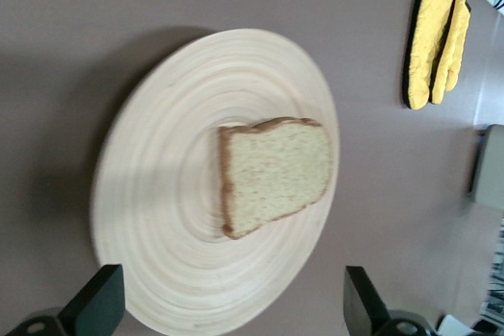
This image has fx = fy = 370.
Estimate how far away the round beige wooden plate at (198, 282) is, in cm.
34.7
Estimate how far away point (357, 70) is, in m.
0.55
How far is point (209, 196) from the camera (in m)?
0.38
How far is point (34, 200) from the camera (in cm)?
26.8
